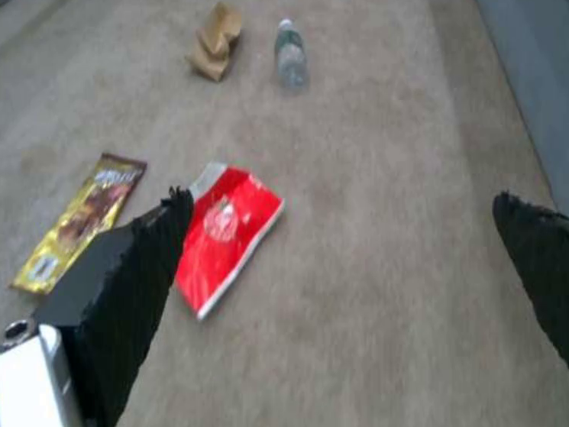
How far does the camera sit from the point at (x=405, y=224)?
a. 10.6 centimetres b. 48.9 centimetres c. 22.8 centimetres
b.
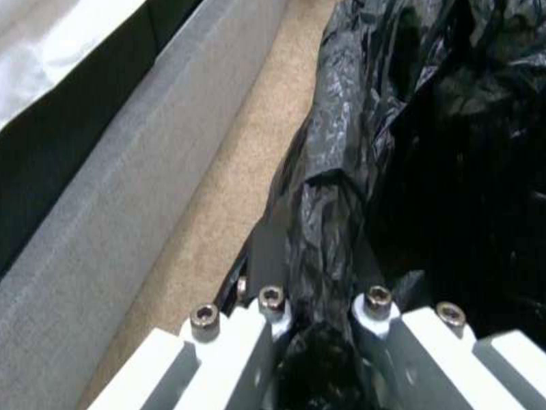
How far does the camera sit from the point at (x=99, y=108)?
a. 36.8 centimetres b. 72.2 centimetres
a.
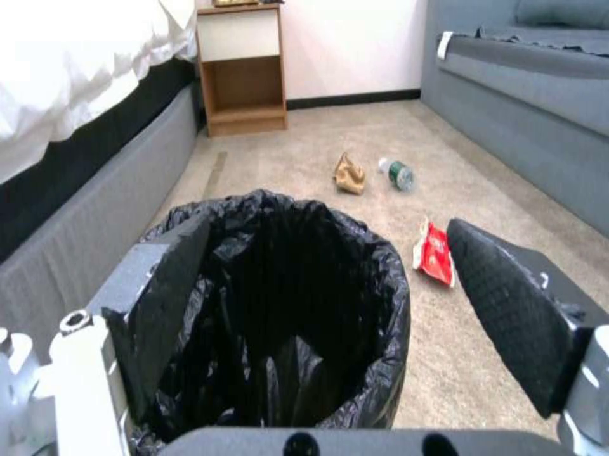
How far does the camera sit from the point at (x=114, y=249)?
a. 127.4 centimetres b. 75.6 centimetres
b.
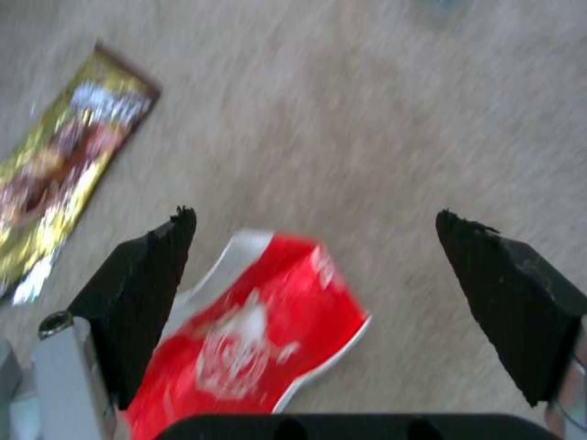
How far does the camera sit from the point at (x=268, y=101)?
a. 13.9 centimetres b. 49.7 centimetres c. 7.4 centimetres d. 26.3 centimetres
d.
